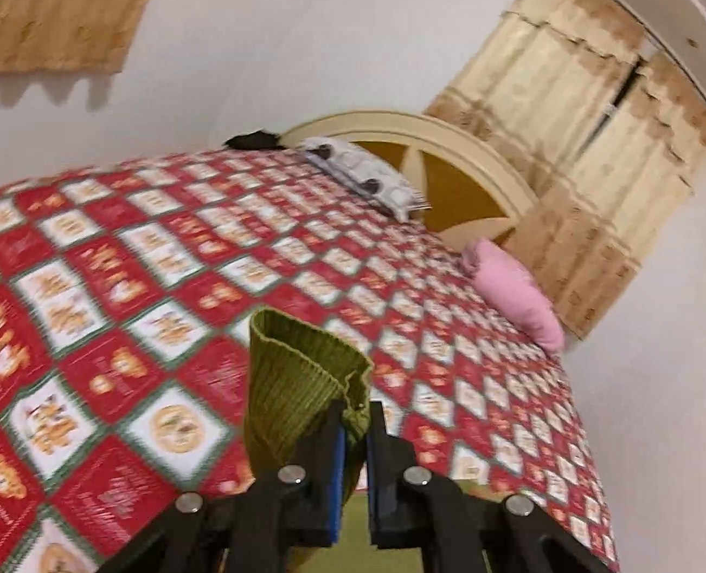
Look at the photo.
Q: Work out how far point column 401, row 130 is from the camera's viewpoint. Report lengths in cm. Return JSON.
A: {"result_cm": 159.8}
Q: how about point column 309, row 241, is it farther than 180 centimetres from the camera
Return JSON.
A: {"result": false}
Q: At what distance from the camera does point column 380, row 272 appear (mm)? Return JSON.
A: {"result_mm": 851}
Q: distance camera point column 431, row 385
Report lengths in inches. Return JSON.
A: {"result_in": 22.4}
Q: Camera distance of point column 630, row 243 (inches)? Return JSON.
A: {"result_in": 55.3}
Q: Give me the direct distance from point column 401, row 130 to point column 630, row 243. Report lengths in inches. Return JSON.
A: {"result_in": 56.9}
